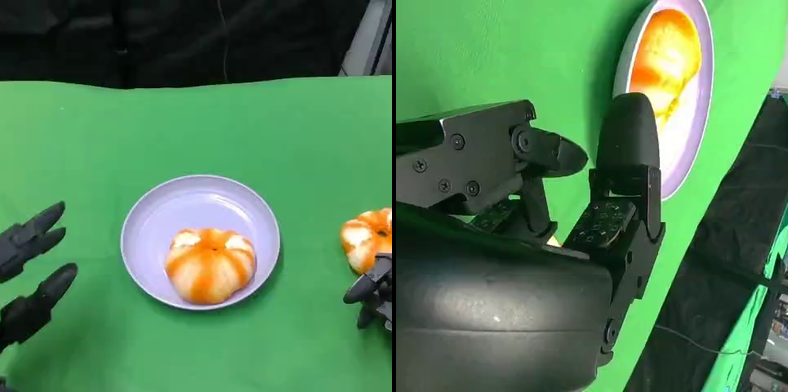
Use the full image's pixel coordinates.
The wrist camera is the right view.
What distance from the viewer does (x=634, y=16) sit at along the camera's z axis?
0.924ft

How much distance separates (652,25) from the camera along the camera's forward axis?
0.276m

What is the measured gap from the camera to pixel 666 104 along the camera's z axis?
0.316m

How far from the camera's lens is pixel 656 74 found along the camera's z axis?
0.293 metres

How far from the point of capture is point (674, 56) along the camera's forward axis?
0.298 metres
